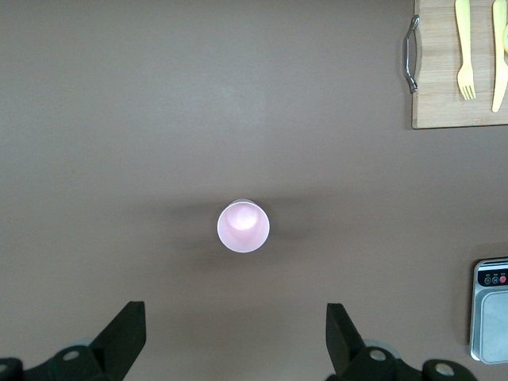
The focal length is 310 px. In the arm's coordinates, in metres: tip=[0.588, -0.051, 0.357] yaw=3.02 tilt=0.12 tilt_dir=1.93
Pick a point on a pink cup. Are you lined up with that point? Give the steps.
Pink cup: pixel (244, 224)
Where the gripper would land: (238, 189)
Error right in the picture ≈ 0.008 m
Error up in the picture ≈ -0.059 m
Picture right, in the arm's axes = (cos(yaw), sin(yaw)) = (cos(3.02), sin(3.02)) = (-0.993, 0.121)
Picture up, in the arm's axes = (-sin(yaw), cos(yaw)) = (-0.121, -0.993)
Move = error right × picture right + error up × picture up = 0.008 × (-0.993, 0.121) + (-0.059) × (-0.121, -0.993) = (-0.001, 0.060) m
Target = tip + move = (0.588, -0.051) + (-0.001, 0.060) = (0.587, 0.009) m
Distance to move = √((-0.001)² + 0.060²) = 0.060 m
Lined up (within 0.02 m)? 0.060 ≥ 0.02, so no
